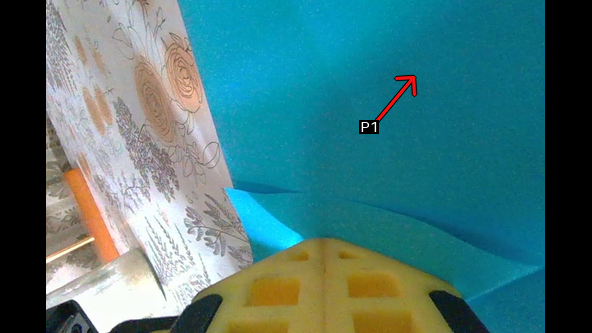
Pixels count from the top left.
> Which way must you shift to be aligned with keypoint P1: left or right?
Relative to the end effector, keypoint P1 falls on the right.
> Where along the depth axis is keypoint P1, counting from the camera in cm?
In camera coordinates, keypoint P1 has a depth of 5.9 cm.
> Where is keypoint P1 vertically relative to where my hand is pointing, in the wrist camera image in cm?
In the wrist camera image, the vertical offset of keypoint P1 from the gripper's pointing line is 5.5 cm up.
